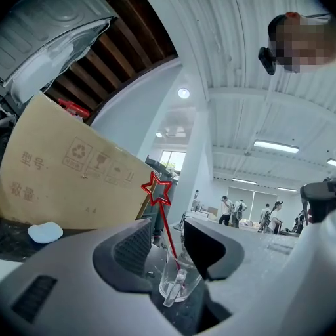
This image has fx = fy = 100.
Query: How far into the scene is the spot at pixel (234, 199), counting from the camera, in cm? Use a full sentence.
Result: Looking through the camera, the spot at pixel (234, 199) is about 515 centimeters away.
Query: nearer the camera? the spot at pixel (116, 214) or the spot at pixel (160, 109)
Use a full sentence.
Result: Comparing the spot at pixel (116, 214) with the spot at pixel (160, 109), the nearer to the camera is the spot at pixel (116, 214).
Query: Does the spot at pixel (195, 101) sit beyond the 110 centimeters mark from the camera? True or false?
Result: True
